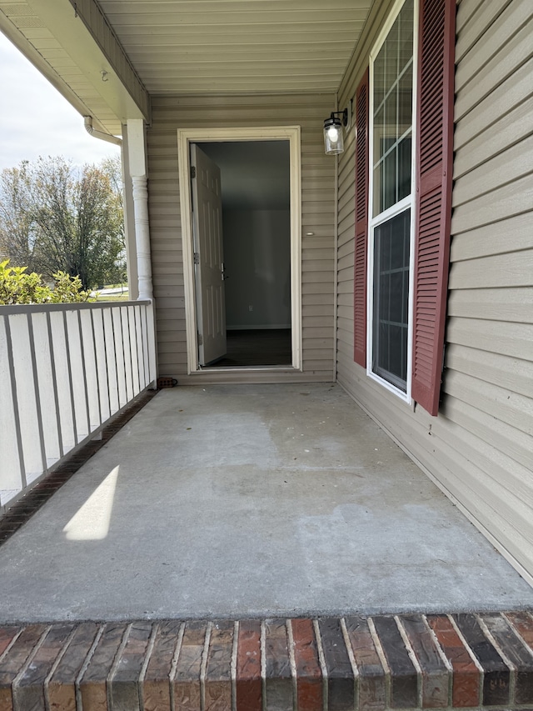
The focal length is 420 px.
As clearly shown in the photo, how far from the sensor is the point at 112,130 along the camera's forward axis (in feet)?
15.5

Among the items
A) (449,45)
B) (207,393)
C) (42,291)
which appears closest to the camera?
(449,45)

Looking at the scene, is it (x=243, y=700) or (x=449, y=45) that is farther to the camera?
(x=449, y=45)

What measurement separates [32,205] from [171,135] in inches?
402

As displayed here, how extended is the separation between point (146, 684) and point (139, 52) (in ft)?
12.4

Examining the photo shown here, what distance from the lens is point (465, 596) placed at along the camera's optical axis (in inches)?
45.4

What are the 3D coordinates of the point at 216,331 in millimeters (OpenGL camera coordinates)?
(-561, 269, -4703)

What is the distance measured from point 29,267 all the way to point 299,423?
11272 mm

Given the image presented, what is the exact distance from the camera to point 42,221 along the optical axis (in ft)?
38.3

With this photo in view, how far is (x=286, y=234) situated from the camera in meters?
8.62

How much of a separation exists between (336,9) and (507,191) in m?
2.22

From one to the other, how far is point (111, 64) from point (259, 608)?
330cm

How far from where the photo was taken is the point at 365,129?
2.93 meters

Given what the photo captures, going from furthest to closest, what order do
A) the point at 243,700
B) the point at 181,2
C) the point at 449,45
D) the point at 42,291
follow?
the point at 42,291 → the point at 181,2 → the point at 449,45 → the point at 243,700

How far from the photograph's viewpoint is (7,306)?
1602 millimetres

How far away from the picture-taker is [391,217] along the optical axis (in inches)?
97.7

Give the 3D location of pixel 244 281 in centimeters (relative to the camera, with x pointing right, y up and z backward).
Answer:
(-46, 155, -884)

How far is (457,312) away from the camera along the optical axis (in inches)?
65.2

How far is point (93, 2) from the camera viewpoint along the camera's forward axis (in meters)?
2.52

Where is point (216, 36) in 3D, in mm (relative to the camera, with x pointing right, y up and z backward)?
(-355, 2248, -2979)

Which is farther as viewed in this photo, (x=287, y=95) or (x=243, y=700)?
(x=287, y=95)

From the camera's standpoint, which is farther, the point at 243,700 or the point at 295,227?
the point at 295,227

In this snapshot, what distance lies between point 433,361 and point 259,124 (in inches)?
122
